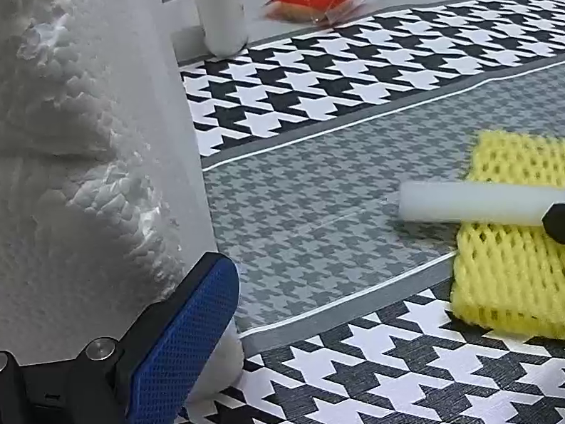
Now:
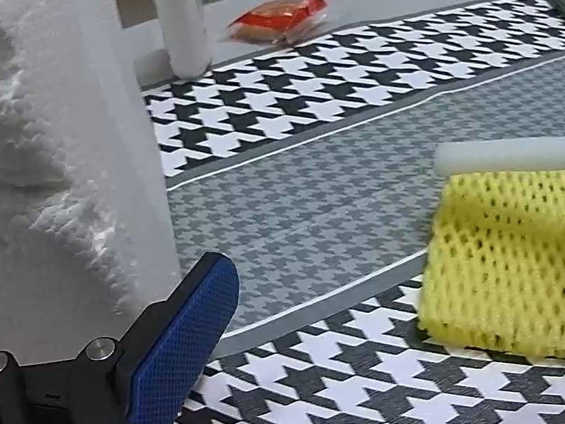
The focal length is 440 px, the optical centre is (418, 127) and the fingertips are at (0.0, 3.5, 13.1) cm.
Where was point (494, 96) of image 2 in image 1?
[542, 85]
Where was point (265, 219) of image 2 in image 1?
[310, 203]
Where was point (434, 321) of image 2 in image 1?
[483, 306]
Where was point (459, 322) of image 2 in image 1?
[508, 306]
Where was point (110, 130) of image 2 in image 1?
[152, 99]
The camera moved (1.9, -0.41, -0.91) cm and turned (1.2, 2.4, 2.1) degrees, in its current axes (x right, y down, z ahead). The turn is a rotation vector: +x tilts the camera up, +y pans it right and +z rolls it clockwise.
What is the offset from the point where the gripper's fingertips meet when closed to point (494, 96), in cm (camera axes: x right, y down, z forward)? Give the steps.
In image 1: (542, 85)
Lens distortion: too large to triangulate
Depth ≈ 30.8 cm
Right of the camera = (x - centre x) · depth / focal length = (494 - 418) · 30.8 / 440 = 5.3 cm
Down from the camera = (y - centre y) · depth / focal length = (96 - 127) · 30.8 / 440 = -2.2 cm
From the fingertips = (right, down, depth) - fingertips = (5.3, -2.2, 30.8) - (0.0, 3.5, 13.1) = (5.3, -5.7, 17.7) cm
Between the fingers? no
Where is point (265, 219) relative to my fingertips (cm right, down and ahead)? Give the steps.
In image 1: (310, 203)
Lens distortion: too large to triangulate
Depth ≈ 21.2 cm
Right of the camera ≈ -7.8 cm
Down from the camera ≈ 4.7 cm
From the fingertips = (right, down, depth) - fingertips = (-7.8, 4.7, 21.2) - (0.0, 3.5, 13.1) = (-7.8, 1.2, 8.1) cm
Between the fingers? no
